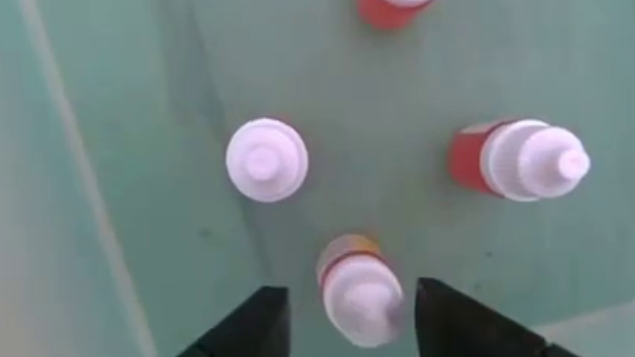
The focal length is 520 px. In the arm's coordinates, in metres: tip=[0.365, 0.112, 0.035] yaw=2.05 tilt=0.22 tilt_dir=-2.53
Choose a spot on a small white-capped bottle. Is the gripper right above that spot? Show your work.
Small white-capped bottle: pixel (361, 287)
Going straight down, the gripper lands at: (354, 299)
Error right in the image ~ 0.001 m
Error up in the image ~ 0.003 m
Image right, in the arm's axes = (cos(yaw), sin(yaw)) = (cos(2.05), sin(2.05)) = (-0.461, 0.887)
Image up, in the arm's axes = (-sin(yaw), cos(yaw)) = (-0.887, -0.461)
Move = error right * image right + error up * image up = 0.001 * (-0.461, 0.887) + 0.003 * (-0.887, -0.461) = (-0.003, 0.000) m
Target = tip + move = (0.365, 0.112) + (-0.003, 0.000) = (0.362, 0.112) m
Length of the move = sqrt((-0.003)**2 + 0.000**2) = 0.003 m
Lined up (within 0.02 m)? 0.003 < 0.02, so yes
